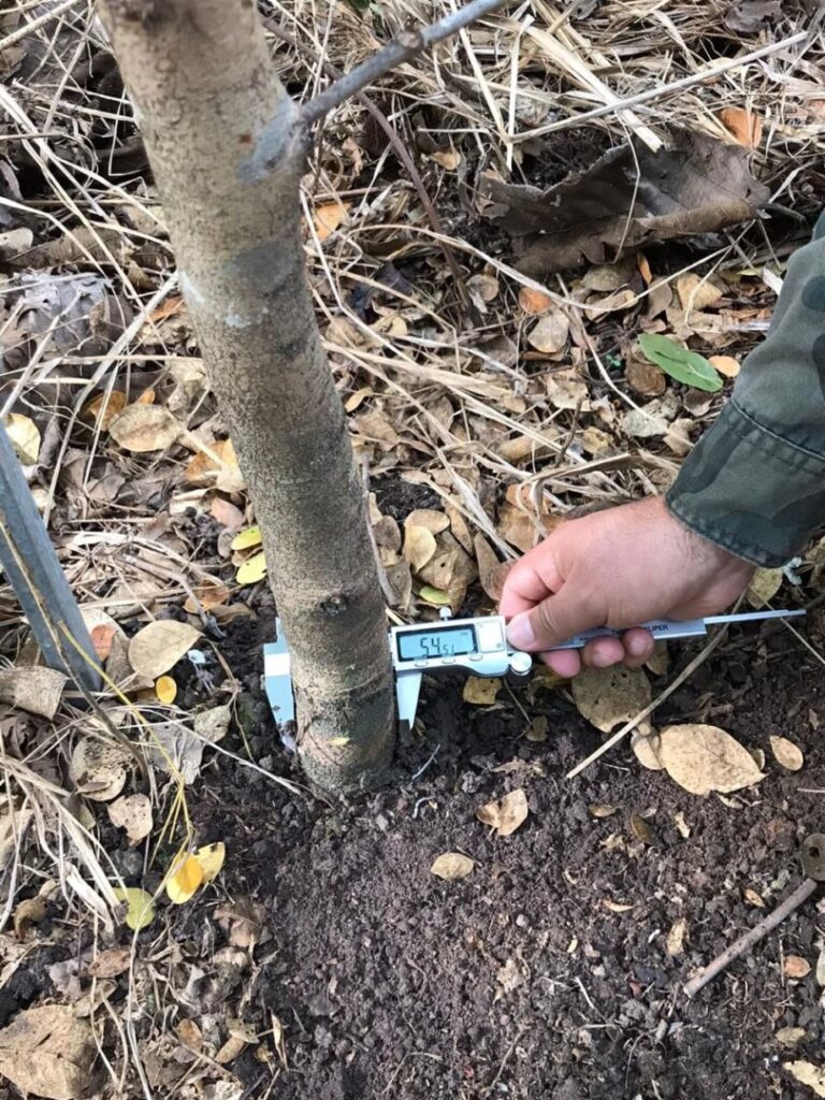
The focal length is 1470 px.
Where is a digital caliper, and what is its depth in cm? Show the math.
Position in the image: (466, 652)
Endpoints: (264, 679), (800, 612)
Apparent size = sqrt((800 - 264)^2 + (679 - 612)^2) = 540 px
True size: about 24.7 cm
Depth = focal length * true size / apparent size = 1470 * 24.7 / 540 = 67.2 cm
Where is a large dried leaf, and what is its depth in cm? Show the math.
Position in the image: (634, 188)
Endpoints: (504, 228), (750, 175)
Apparent size = sqrt((750 - 504)^2 + (228 - 175)^2) = 252 px
True size: about 14.2 cm
Depth = focal length * true size / apparent size = 1470 * 14.2 / 252 = 82.8 cm
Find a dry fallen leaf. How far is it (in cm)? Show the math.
Position in the image: (706, 760)
Endpoints: (660, 742), (763, 779)
Apparent size = sqrt((763 - 660)^2 + (779 - 742)^2) = 109 px
True size: about 5.0 cm
Depth = focal length * true size / apparent size = 1470 * 5.0 / 109 = 67.4 cm
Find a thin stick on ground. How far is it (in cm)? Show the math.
Position in the image: (650, 706)
Endpoints: (565, 778), (726, 633)
Apparent size = sqrt((726 - 565)^2 + (778 - 633)^2) = 217 px
True size: about 10.2 cm
Depth = focal length * true size / apparent size = 1470 * 10.2 / 217 = 69.1 cm
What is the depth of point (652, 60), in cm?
89.2
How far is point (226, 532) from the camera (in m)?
0.742
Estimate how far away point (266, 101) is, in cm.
45.6
